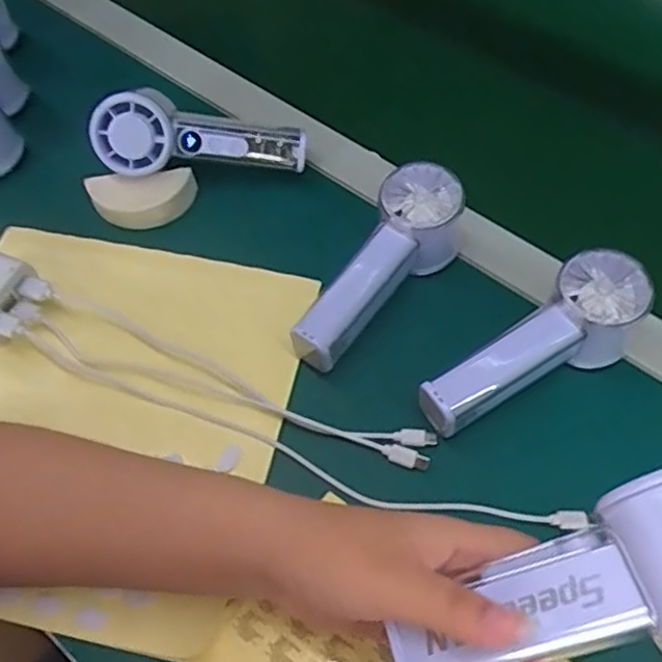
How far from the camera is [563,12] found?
1.045 m

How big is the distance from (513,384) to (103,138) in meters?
0.329

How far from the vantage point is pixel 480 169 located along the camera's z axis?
1.415 metres

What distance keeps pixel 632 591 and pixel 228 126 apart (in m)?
0.402

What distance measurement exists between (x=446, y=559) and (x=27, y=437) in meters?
0.221

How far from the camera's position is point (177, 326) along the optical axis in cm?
46.6

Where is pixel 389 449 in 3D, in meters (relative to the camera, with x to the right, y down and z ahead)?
(0.035, 0.071, 0.410)

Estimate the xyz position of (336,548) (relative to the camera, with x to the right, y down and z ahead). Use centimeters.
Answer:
(0.2, 9.0, 28.2)

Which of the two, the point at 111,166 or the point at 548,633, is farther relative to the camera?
the point at 111,166

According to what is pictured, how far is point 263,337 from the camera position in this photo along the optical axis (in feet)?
1.623

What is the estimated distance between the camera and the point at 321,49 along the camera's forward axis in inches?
42.79

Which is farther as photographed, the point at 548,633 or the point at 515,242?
the point at 515,242

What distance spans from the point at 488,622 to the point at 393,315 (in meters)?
0.265

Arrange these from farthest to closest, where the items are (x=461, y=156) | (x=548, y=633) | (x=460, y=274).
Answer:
(x=461, y=156) → (x=460, y=274) → (x=548, y=633)

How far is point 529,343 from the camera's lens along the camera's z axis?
1.343 ft

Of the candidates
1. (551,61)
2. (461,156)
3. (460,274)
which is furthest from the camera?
(461,156)

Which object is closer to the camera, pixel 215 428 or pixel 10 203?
pixel 215 428

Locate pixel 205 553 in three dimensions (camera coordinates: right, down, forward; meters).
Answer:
(-0.056, 0.099, 0.305)

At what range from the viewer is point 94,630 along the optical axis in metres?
0.360

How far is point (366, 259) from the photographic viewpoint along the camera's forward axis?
437 millimetres

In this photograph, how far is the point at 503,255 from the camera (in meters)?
0.513

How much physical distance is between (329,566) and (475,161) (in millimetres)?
1251

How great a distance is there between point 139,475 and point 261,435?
99mm
